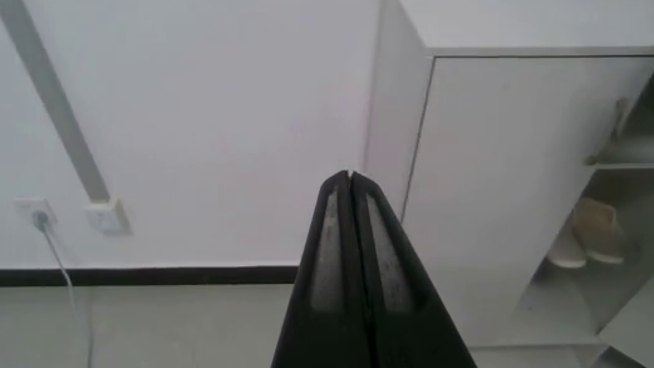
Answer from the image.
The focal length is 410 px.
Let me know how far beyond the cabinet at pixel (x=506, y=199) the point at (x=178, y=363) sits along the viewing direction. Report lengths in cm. Around 38.4 centimeters
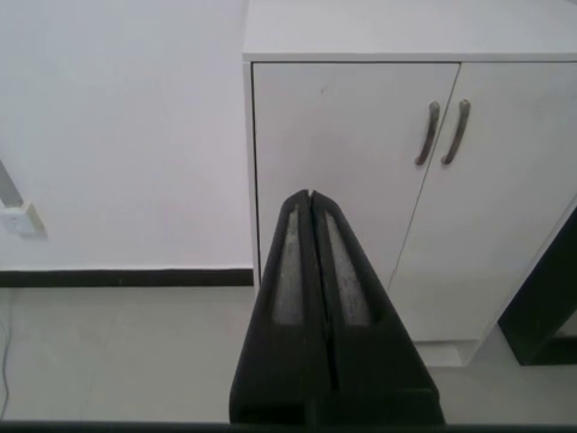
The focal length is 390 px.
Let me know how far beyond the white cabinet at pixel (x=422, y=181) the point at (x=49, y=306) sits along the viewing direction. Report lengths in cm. Around 49.6 centimeters
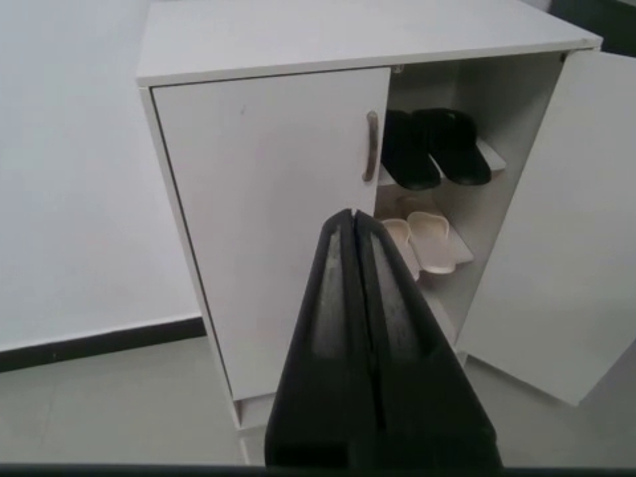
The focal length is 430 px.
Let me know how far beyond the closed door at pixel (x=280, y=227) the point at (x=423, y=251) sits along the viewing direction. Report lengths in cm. Around 27.1 centimeters
